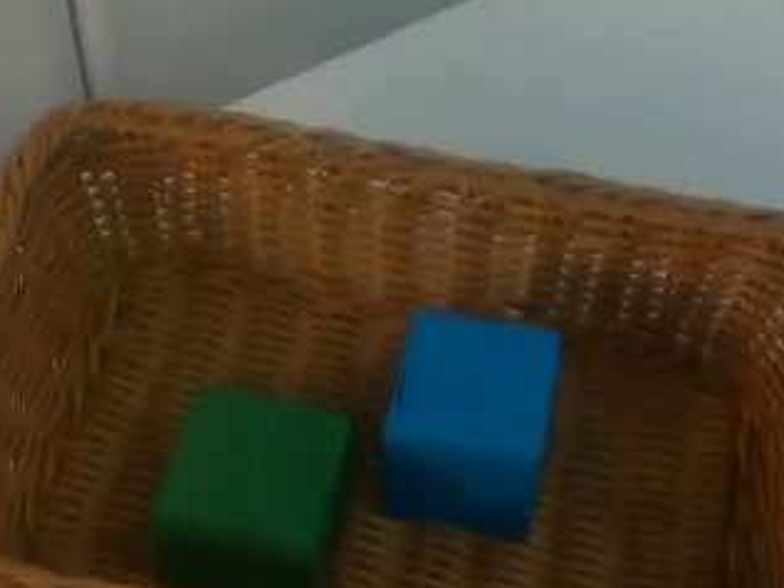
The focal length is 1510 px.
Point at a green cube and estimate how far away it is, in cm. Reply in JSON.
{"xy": [251, 502], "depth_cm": 44.4}
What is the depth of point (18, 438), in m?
0.495
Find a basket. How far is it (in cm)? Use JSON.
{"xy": [157, 253], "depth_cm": 54.6}
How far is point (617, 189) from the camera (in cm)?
51.5
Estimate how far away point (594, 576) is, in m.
0.498
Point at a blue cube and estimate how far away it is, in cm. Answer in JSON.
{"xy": [471, 416], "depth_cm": 46.3}
